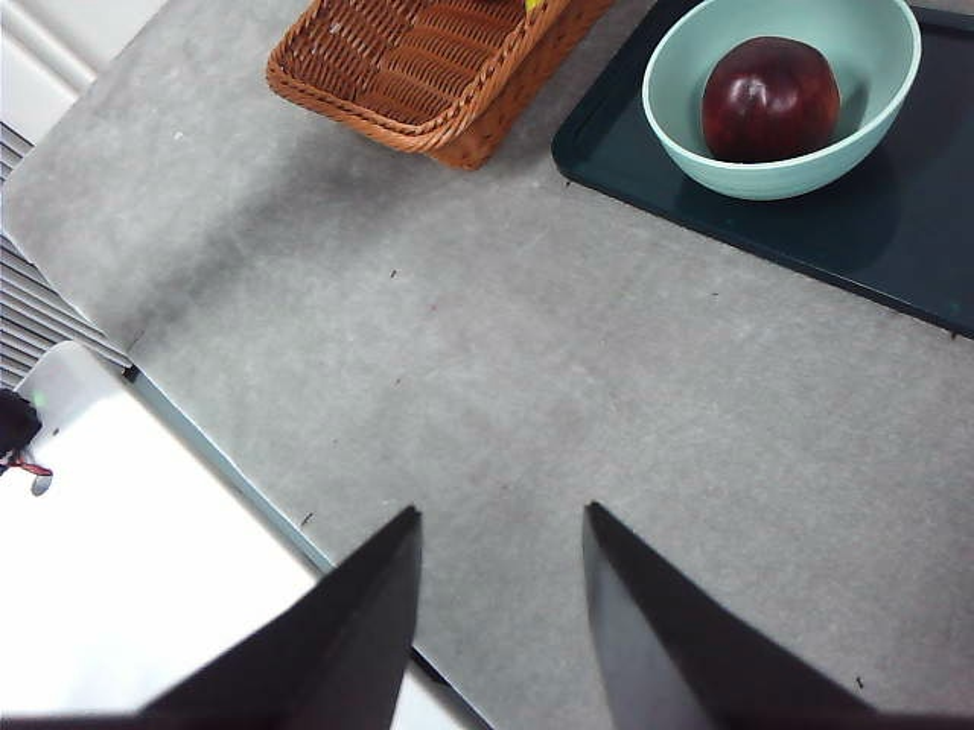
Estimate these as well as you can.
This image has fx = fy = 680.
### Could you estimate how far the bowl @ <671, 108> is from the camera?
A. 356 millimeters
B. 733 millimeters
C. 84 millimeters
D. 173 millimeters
A. 356 millimeters

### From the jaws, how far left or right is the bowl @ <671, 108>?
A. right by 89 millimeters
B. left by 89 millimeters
A. right by 89 millimeters

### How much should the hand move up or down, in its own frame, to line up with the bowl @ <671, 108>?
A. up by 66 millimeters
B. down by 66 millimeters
A. up by 66 millimeters

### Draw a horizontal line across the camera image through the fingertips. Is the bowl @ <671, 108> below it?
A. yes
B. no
B. no

